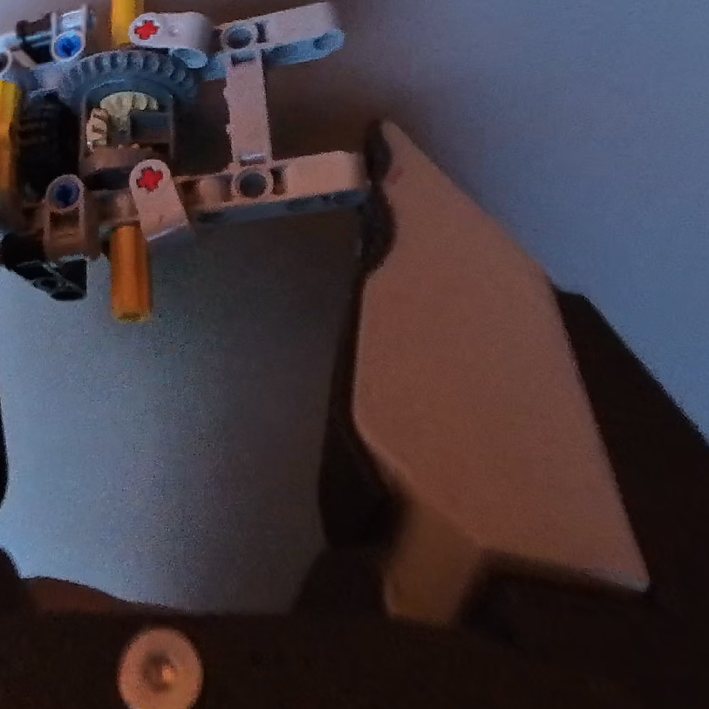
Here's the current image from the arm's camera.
Does the camera see the surface at (308, 97) from a shorter distance than the small grey gear assembly @ (127, 128)? True or false?
False.
Can you tell me which is farther away, the surface at (128, 87) or the surface at (706, 431)?
The surface at (706, 431).
the depth at the surface at (193, 201)?
5 inches.
Which object has the greater depth, the yellow axle @ (126, 15) or the surface at (354, 387)?
The yellow axle @ (126, 15).
Is distance camera to the surface at (612, 473) smaller than 2 inches? True or false?
False.
What's the range from the camera to the surface at (628, 229)?
6 inches.
What's the distance between the surface at (706, 431) and the yellow axle @ (126, 15)?
5 inches.
